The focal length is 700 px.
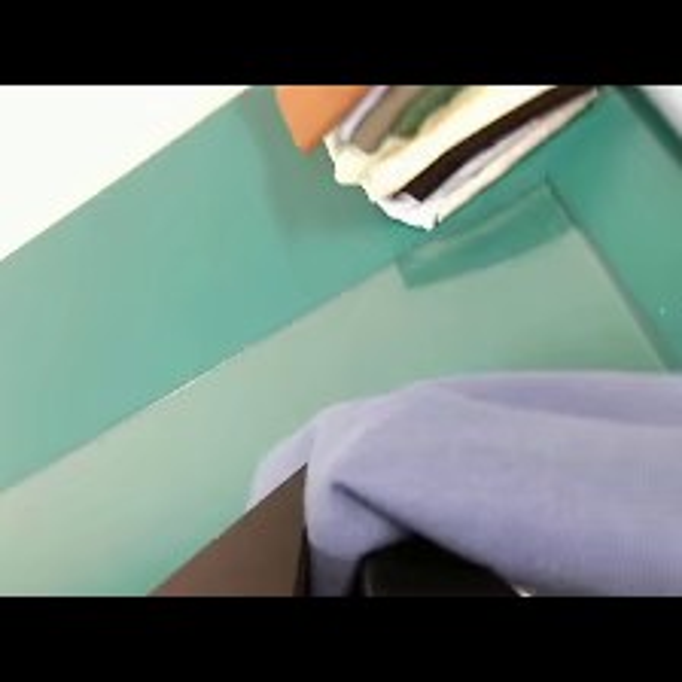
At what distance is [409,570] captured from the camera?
0.373 ft
